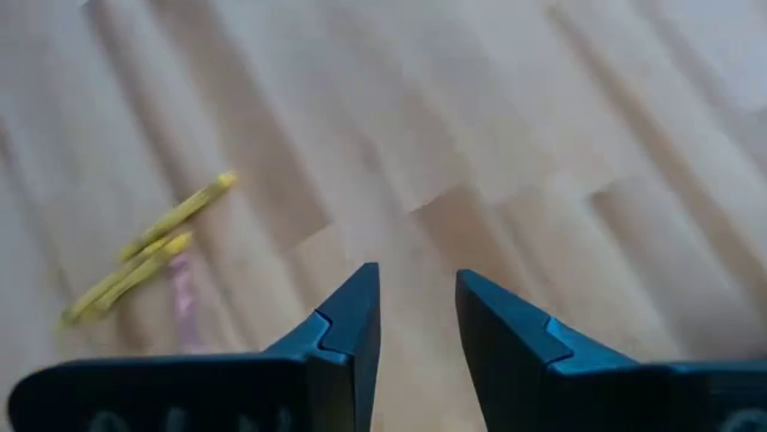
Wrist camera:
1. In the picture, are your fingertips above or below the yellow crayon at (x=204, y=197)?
Below.
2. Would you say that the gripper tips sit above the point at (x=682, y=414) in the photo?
Yes.
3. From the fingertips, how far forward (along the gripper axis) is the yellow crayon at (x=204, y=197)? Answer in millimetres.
About 140 millimetres.
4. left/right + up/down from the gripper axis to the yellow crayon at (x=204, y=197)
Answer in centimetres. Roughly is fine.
Left by 13 centimetres / down by 2 centimetres.
